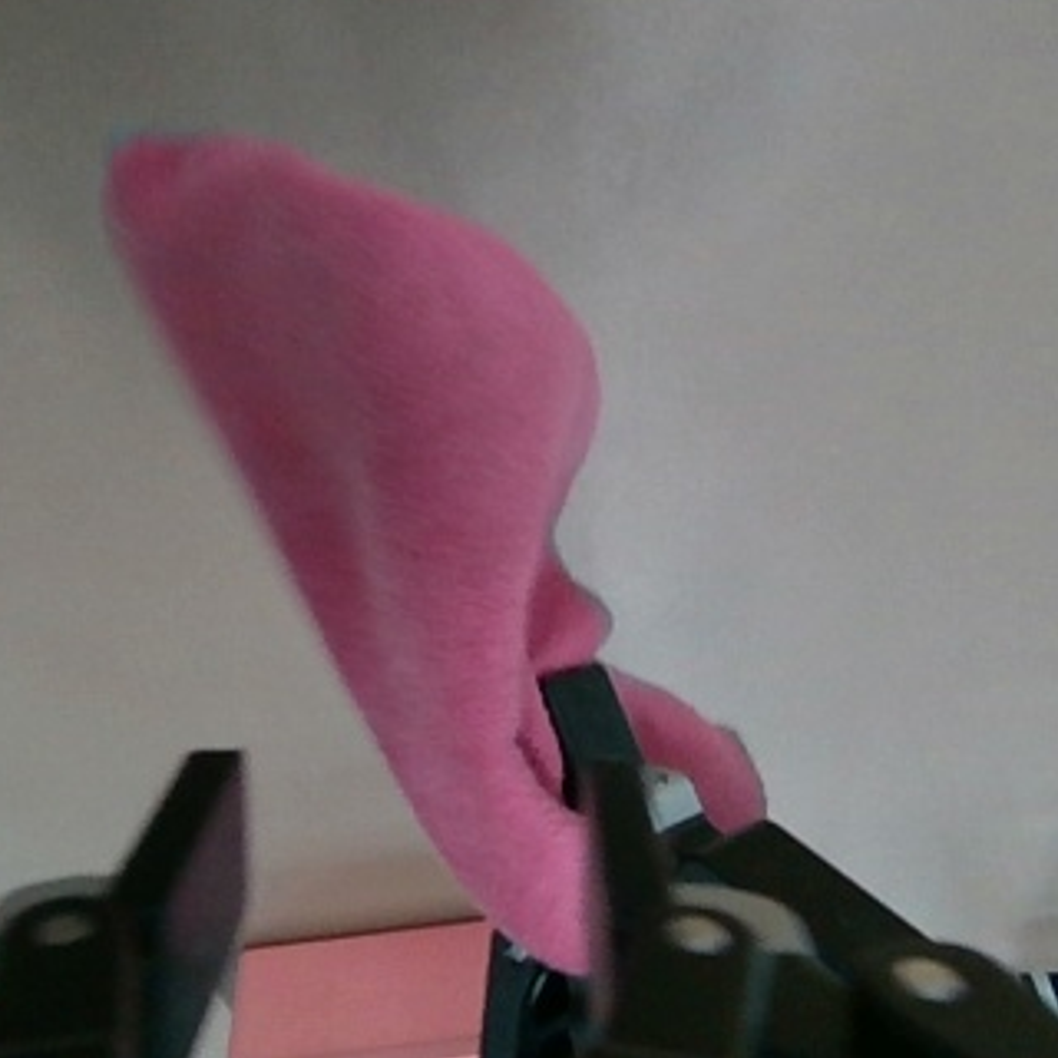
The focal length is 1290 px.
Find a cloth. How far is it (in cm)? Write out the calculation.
Position in the image: (385, 454)
Edges: (297, 590), (593, 434)
Span in the image = √((593 − 297)² + (590 − 434)²) = 335 px
True span ≈ 5.7 cm
Distance = focal length × true span ÷ span in the image = 1290 × 5.7 ÷ 335 = 21.9 cm
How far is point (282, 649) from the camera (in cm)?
68.4
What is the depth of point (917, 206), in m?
0.501
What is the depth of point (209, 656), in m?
0.680
